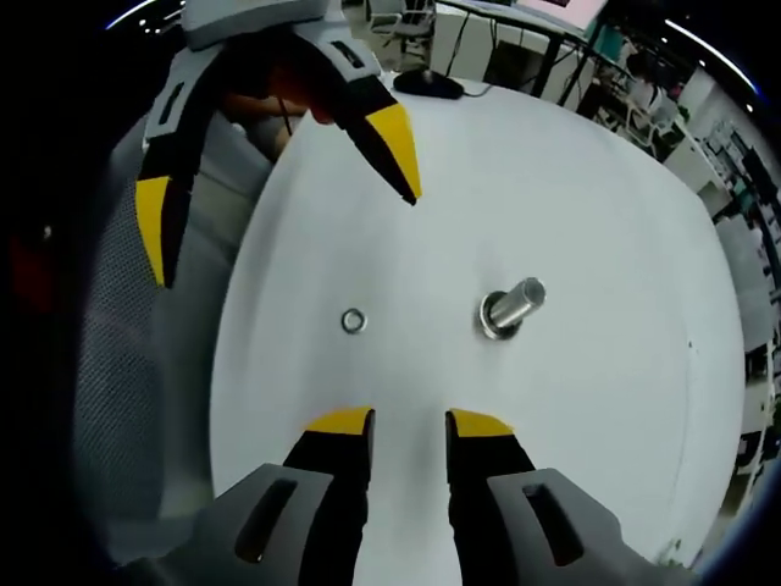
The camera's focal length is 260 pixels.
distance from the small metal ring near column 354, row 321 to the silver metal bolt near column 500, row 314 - 104 millimeters
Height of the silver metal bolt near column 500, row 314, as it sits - 66 millimeters
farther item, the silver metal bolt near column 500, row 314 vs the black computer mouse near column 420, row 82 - the black computer mouse
